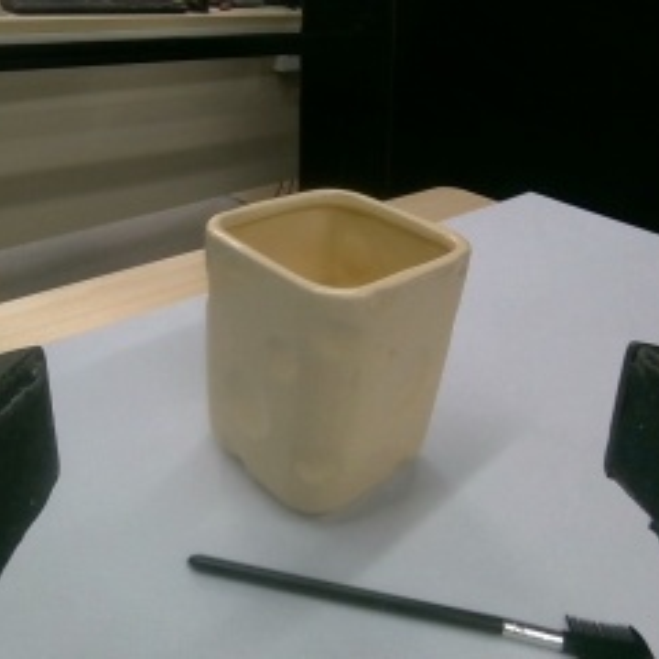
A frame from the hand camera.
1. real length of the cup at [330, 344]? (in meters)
0.138m
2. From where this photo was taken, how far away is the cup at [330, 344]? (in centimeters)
19.6cm
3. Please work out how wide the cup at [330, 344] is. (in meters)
0.096m
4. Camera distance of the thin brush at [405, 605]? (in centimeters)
21.3cm
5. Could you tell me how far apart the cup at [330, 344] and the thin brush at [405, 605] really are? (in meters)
0.100m
